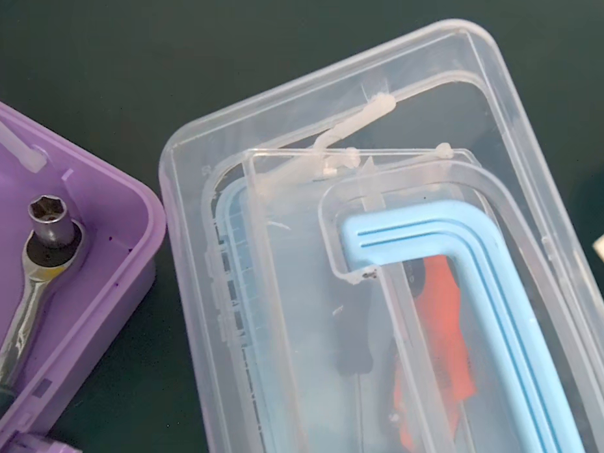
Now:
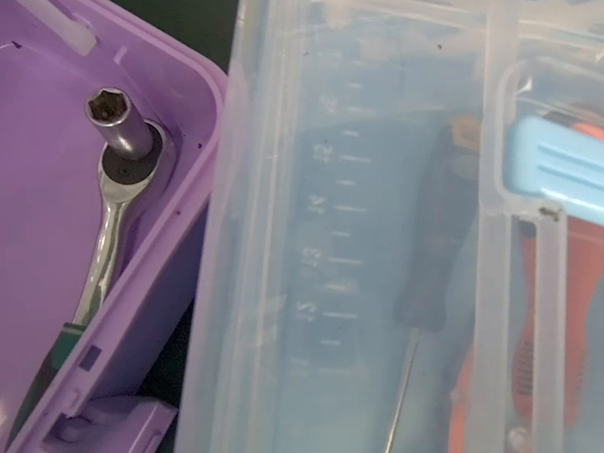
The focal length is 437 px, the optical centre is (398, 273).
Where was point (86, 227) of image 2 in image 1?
[3, 299]
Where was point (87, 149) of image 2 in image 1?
[9, 238]
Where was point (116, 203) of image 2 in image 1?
[36, 281]
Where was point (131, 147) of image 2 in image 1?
[55, 238]
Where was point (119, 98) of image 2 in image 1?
[56, 202]
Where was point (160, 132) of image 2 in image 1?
[80, 228]
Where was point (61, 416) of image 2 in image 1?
[14, 432]
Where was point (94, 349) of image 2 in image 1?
[46, 380]
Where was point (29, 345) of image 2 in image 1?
out of view
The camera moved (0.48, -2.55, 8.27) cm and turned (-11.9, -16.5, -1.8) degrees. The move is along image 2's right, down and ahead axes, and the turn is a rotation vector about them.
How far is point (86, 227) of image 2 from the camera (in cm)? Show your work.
Match in image 1: (3, 299)
Lens distortion: small
Without the rotation = (3, 299) rotated by (11.9, 16.5, 1.8) degrees = (187, 202)
Parallax in x = 187 - 86 = 101 px
Pixels from centre = 187 - 398 = -211 px
Depth = (focal length × move right - pixels from centre × move ahead) / parallax = (437 × 0.48 - (-211) × 8.27) / 101 = (209.76 - (-1744.97)) / 101 = 1954.73 / 101 = 19.4 cm
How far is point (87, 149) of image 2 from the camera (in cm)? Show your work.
Match in image 1: (9, 238)
Lens distortion: small, but non-square pixels can throw off triangulation
Estimated depth ≈ 20.4 cm
